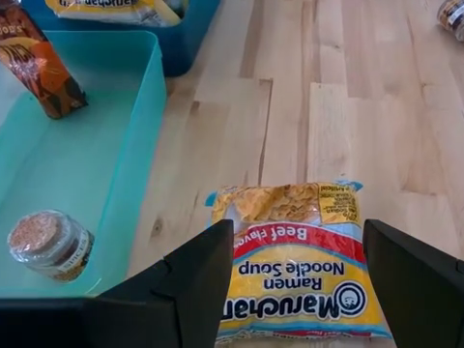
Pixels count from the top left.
What is the projected distance from the fingertips to the spice jar near 49,240 along the approach direction? 7.7 centimetres
What is the projected distance from the fingertips to the brown snack bag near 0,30 along the approach direction? 19.5 centimetres
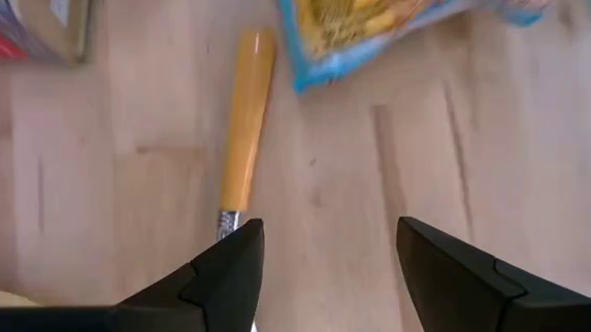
What is the projected distance from the fingertips to the orange handle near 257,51 along the approach direction? 8.9 centimetres
What is the projected distance from the fingertips to the ramen packet along the approach direction? 5.1 centimetres
